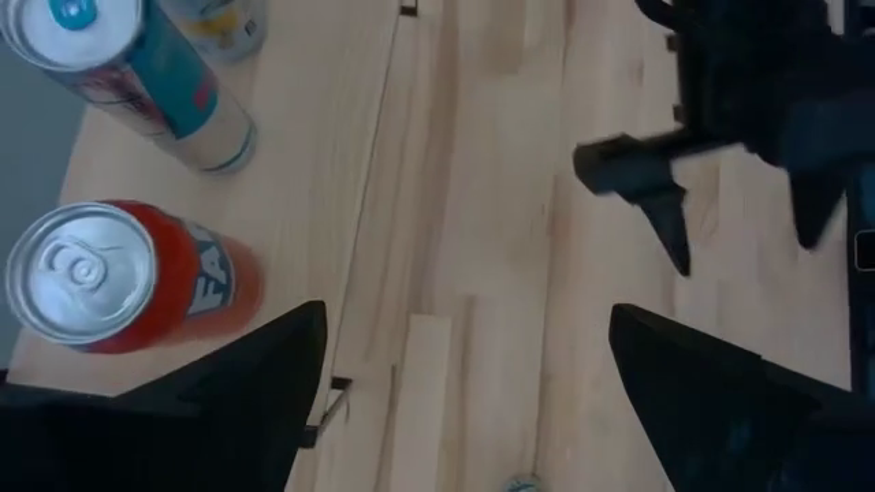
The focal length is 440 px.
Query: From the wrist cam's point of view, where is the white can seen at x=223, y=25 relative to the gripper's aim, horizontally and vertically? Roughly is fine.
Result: 15 cm left / 9 cm up
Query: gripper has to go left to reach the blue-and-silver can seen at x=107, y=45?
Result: yes
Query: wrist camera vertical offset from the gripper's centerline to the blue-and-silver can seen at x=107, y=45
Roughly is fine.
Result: 7 cm up
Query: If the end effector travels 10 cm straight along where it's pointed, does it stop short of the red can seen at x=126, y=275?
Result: no
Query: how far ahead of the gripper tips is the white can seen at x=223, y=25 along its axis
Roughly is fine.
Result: 21 cm
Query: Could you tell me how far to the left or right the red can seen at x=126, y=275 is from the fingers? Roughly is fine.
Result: 13 cm left
